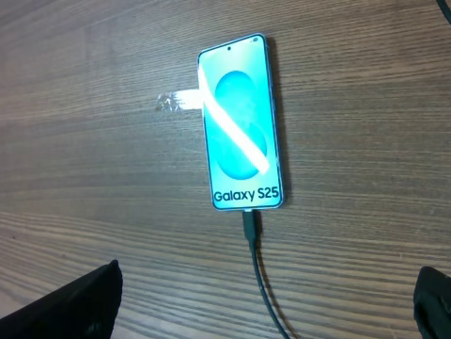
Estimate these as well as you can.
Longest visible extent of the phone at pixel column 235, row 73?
5.8 in
